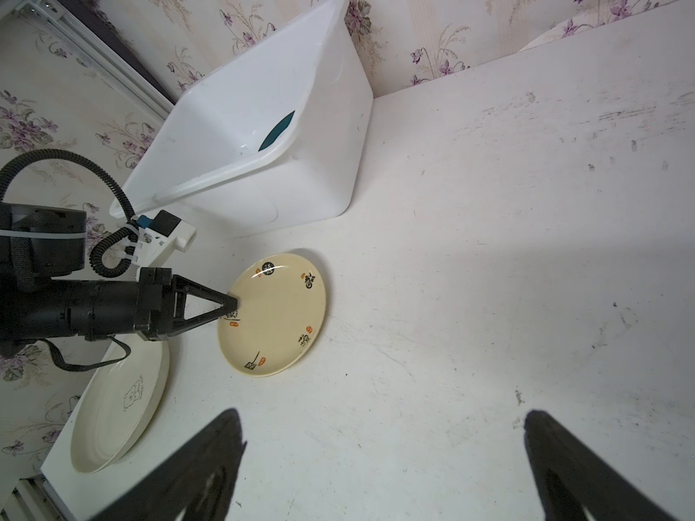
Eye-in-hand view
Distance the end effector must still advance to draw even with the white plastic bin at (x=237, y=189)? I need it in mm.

around 316 mm

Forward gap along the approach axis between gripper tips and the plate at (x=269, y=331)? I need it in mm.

around 248 mm

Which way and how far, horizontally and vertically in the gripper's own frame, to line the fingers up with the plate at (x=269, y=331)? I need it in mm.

left 149 mm and down 171 mm

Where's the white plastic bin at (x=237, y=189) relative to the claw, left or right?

left

